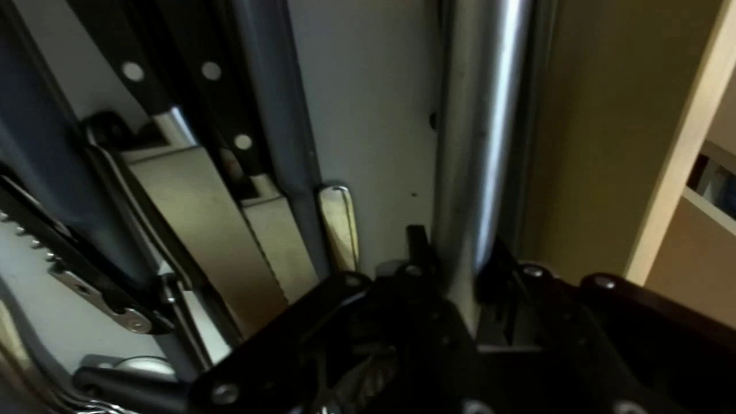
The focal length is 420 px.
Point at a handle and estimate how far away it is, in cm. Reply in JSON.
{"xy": [146, 88], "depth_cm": 16.9}
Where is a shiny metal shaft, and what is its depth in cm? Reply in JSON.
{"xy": [486, 23], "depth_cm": 9.8}
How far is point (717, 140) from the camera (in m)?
0.71
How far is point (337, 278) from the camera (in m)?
0.12
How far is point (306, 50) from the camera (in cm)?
19.8
